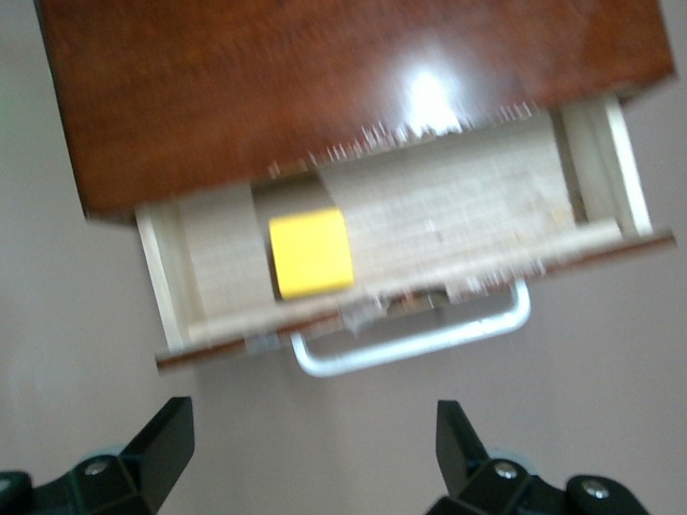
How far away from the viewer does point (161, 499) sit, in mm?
125 millimeters from the camera.
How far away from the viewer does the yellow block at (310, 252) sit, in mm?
Depth: 330 millimeters.
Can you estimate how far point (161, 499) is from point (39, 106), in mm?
It's about 493 millimeters.
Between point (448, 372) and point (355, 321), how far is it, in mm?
They're about 174 millimeters apart.
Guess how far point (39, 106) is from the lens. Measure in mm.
About 451 millimeters.
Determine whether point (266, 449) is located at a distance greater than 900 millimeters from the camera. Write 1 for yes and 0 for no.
0
